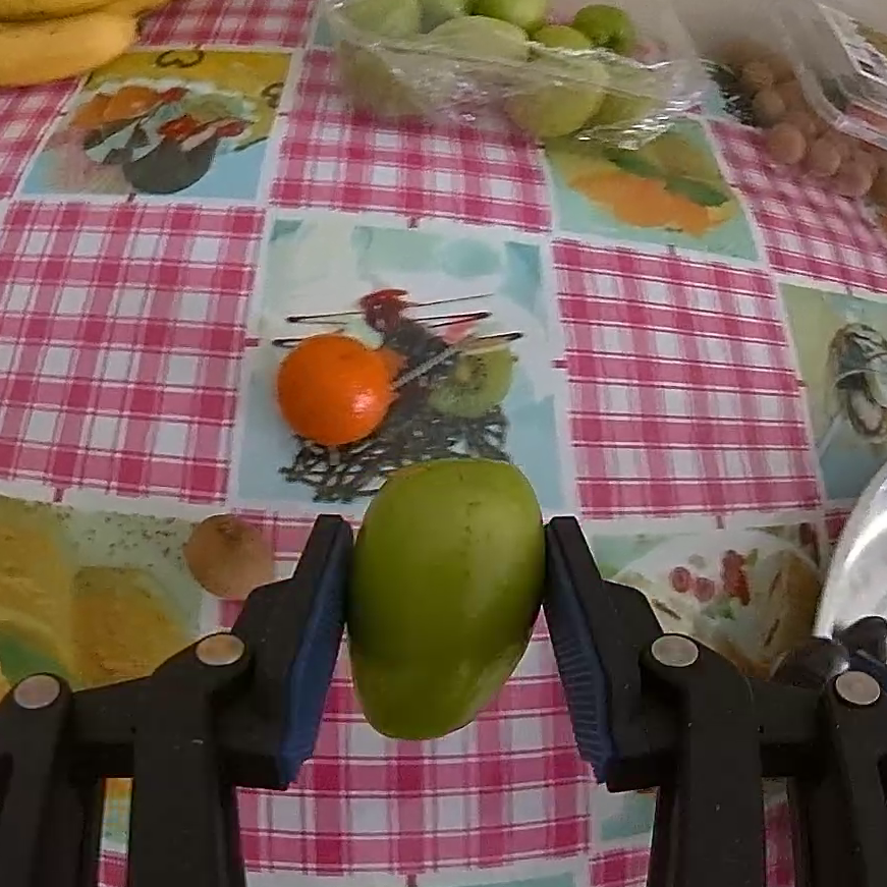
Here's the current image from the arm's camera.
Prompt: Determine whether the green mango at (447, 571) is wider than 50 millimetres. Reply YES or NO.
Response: NO

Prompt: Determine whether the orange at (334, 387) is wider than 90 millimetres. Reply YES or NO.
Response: NO

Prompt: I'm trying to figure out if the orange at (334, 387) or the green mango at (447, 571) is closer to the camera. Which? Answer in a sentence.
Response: Between the orange at (334, 387) and the green mango at (447, 571), the lens is nearest to the green mango.

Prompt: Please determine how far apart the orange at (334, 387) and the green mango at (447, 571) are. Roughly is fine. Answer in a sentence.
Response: From the orange at (334, 387) to the green mango at (447, 571) it is 10 centimetres.

